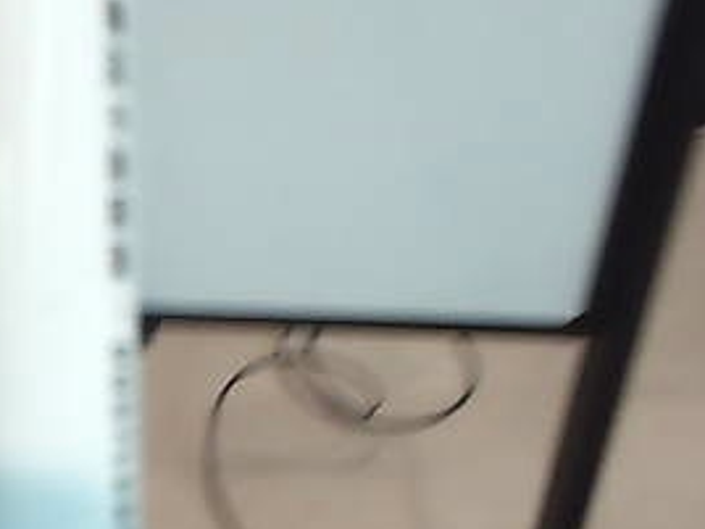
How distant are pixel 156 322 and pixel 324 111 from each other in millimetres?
192

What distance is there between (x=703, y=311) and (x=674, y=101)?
1299 mm

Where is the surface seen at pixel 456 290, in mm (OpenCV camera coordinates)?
(66, 16, 796)

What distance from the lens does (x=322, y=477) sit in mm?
1582

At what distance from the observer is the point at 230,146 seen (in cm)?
71.0

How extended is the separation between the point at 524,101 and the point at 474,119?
30 mm

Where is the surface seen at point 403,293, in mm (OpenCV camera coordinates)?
(33, 18, 793)

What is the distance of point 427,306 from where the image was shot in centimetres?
80.2

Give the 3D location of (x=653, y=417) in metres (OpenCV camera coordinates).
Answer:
(0.406, 0.206, 1.744)

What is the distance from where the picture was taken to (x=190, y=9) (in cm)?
65.2

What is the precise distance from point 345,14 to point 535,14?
0.104 m

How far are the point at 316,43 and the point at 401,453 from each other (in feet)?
3.390

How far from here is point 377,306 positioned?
2.618 feet

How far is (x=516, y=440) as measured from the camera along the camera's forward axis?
1677 mm

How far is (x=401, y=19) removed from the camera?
67.0 cm

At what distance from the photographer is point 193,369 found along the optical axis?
5.627 feet

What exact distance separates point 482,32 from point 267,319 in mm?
241

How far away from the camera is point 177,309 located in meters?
0.785
